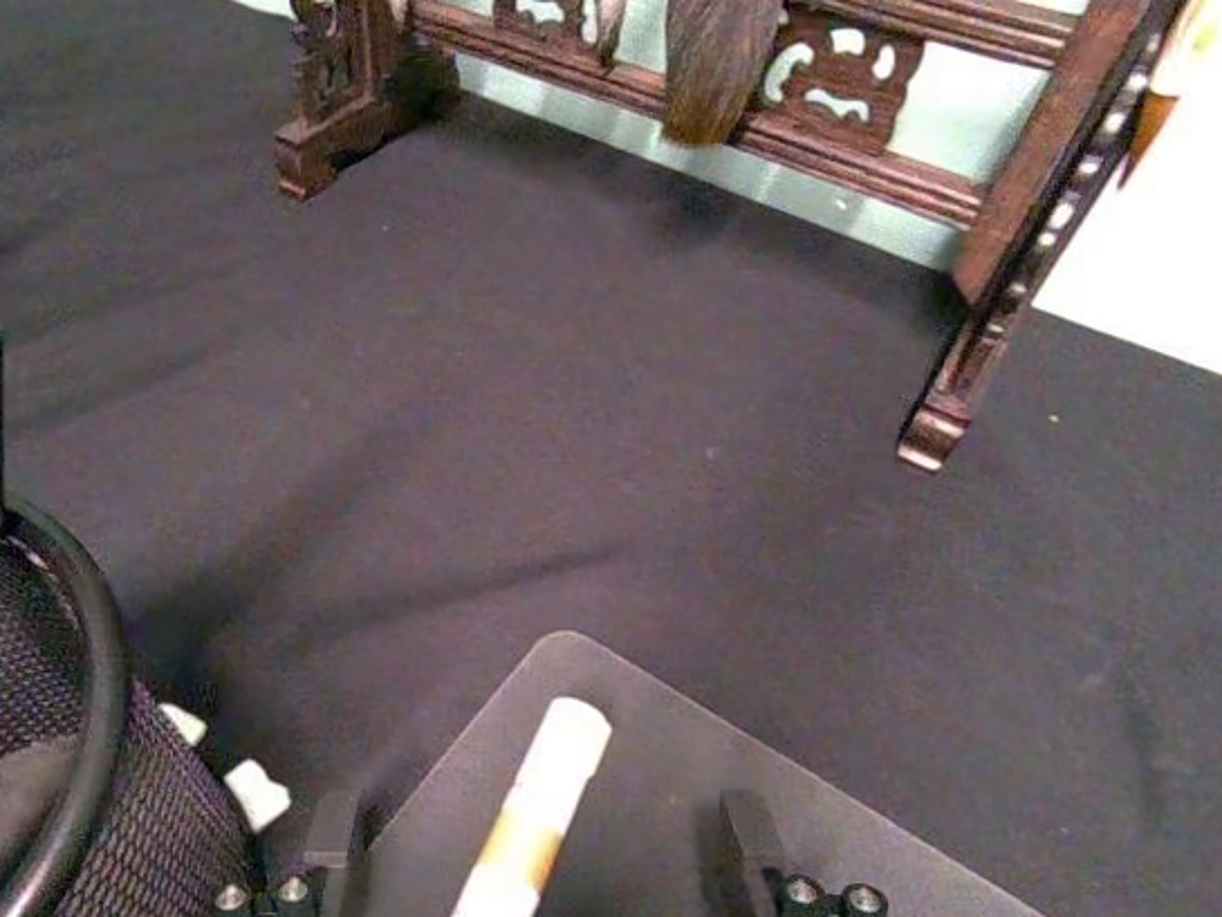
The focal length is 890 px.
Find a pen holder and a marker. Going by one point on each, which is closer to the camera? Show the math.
Pen holder: at (86, 743), depth ≈ 10.9 cm
Marker: at (510, 853), depth ≈ 18.6 cm
Compare the depths: 10.9 < 18.6
Closer to the camera: pen holder
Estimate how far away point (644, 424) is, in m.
0.274
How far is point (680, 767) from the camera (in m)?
0.207
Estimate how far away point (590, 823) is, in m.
0.199
